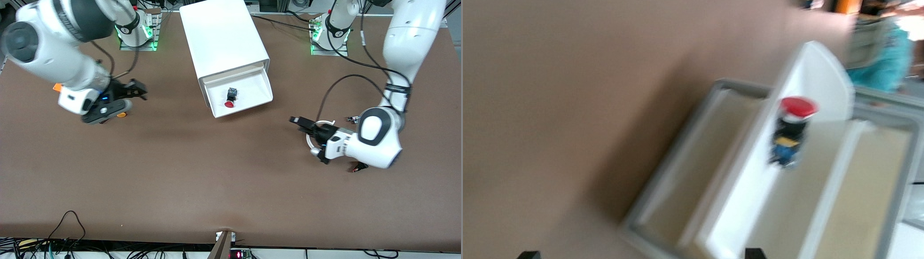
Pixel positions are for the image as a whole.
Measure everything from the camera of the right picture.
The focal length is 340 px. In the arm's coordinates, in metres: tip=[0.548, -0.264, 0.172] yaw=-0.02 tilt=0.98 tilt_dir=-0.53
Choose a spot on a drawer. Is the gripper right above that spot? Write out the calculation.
Drawer: at (742, 212)
Where the gripper would land: (468, 144)
Gap right in the image ≈ 0.215 m
Gap up in the image ≈ -0.157 m
Image right, in the arm's axes = (cos(yaw), sin(yaw)) = (cos(-0.02), sin(-0.02)) = (1.000, -0.020)
Image up, in the arm's axes = (-sin(yaw), cos(yaw)) = (0.020, 1.000)
Move = gap right × image right + gap up × image up = 0.215 × (1.000, -0.020) + (-0.157) × (0.020, 1.000) = (0.212, -0.161) m
New position = tip + move = (0.548, -0.264) + (0.212, -0.161) = (0.760, -0.425) m
Length of the move = √(0.212² + (-0.161)²) = 0.266 m
Lined up (within 0.02 m)? 0.266 ≥ 0.02, so no
